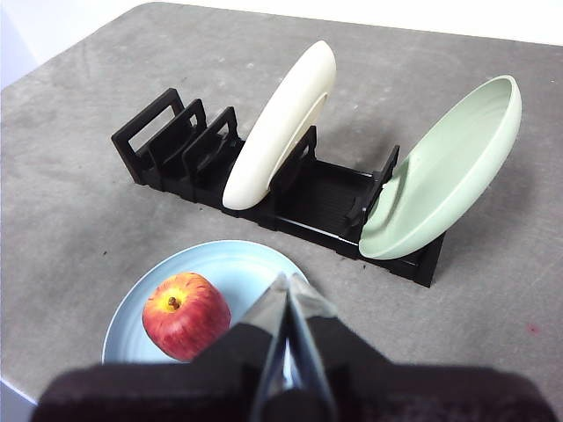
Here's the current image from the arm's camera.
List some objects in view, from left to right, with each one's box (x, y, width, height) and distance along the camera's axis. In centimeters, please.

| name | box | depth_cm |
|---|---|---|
| light blue plate | [102, 240, 202, 123] | 42.1 |
| black dish rack | [112, 88, 333, 199] | 48.2 |
| red apple | [143, 273, 87, 87] | 32.3 |
| cream plate | [223, 41, 113, 169] | 33.4 |
| light green plate | [359, 76, 163, 183] | 38.6 |

